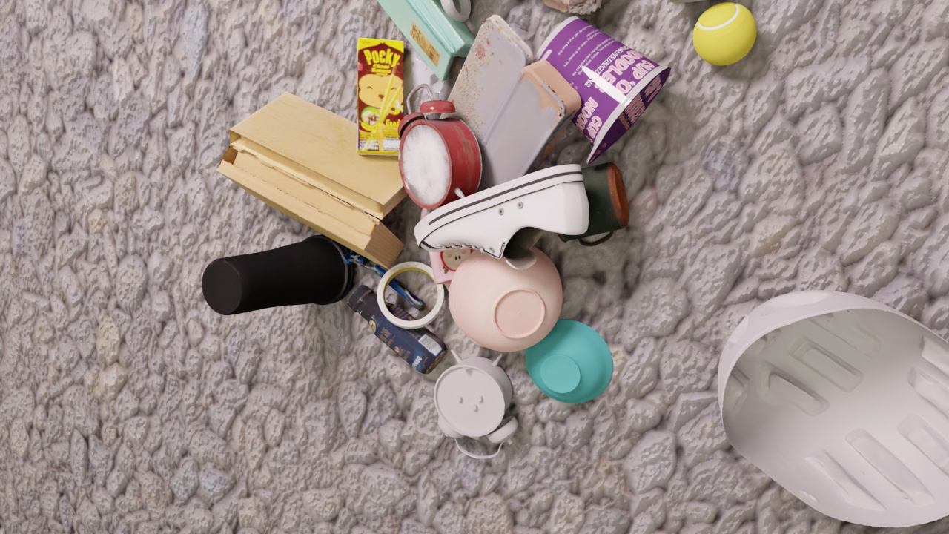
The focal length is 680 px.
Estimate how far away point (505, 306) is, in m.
0.83
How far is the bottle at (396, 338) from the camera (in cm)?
98.7
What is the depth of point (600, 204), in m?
0.80
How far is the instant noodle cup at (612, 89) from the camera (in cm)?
78.2
